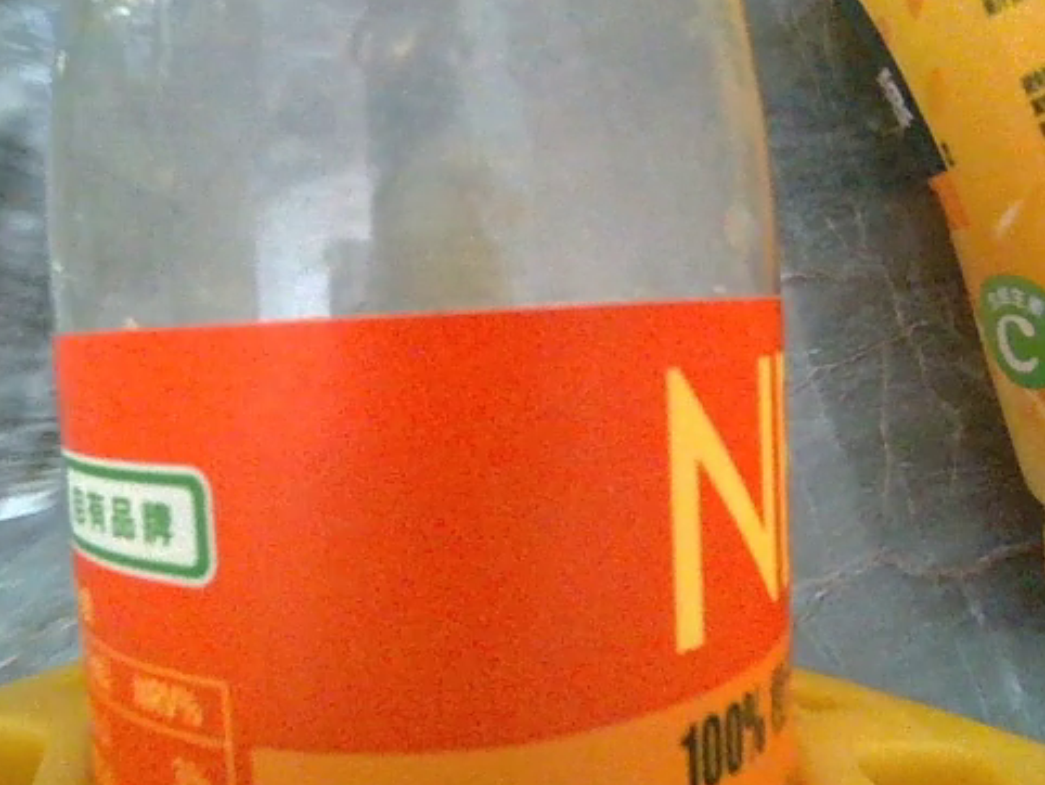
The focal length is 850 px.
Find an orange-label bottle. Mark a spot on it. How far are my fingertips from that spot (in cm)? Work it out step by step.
Where the fingertips would meet: at (471, 691), depth: about 9.3 cm
Orange-label bottle: at (432, 580), depth: about 4.9 cm
Ahead = object depth - fingertip depth = 4.9 - 9.3 = -4.4 cm
Right of the fingertips: about -0.2 cm
Down from the fingertips: about -2.3 cm
Straight-line distance = sqrt(ahead^2 + right^2 + down^2) = sqrt((-4.4)^2 + (-0.2)^2 + (-2.3)^2) = 5.0 cm
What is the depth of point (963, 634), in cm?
14.2
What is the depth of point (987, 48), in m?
0.10
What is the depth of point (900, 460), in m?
0.14
